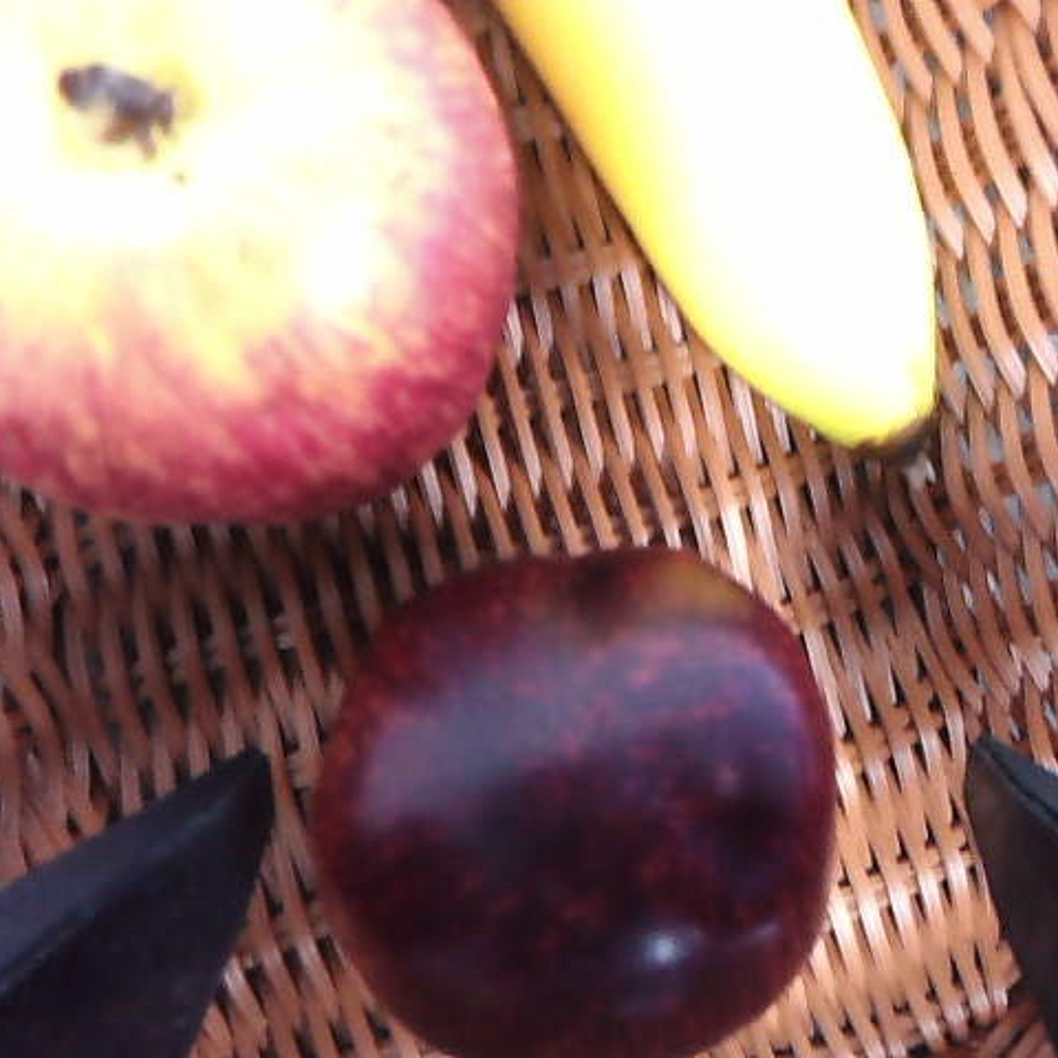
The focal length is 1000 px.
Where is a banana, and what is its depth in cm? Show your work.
Pixel: (750, 199)
Endpoints: (645, 252), (891, 106)
Size in pixels = √((891 - 645)² + (252 - 106)²) = 286 px
Actual size ≈ 3.8 cm
Depth = focal length × actual size / size in pixels = 1000 × 3.8 / 286 = 13.3 cm
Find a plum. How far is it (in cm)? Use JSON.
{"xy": [578, 799], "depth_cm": 9.9}
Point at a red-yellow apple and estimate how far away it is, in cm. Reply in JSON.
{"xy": [188, 243], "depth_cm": 9.1}
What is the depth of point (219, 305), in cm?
9.3
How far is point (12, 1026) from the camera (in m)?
0.078
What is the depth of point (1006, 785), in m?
0.110
